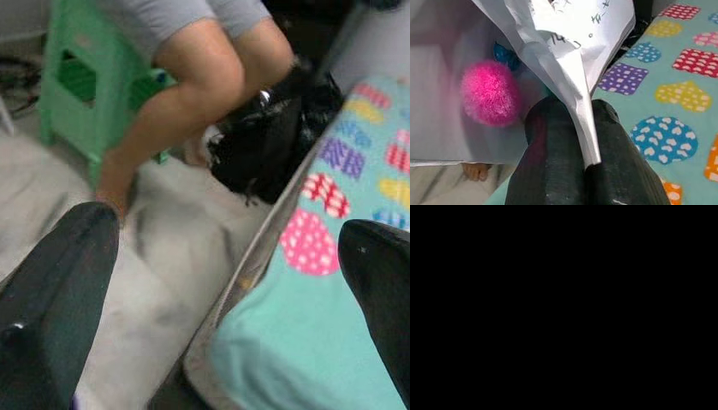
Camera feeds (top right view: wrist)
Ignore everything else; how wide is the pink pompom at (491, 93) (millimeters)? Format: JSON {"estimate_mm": 20}
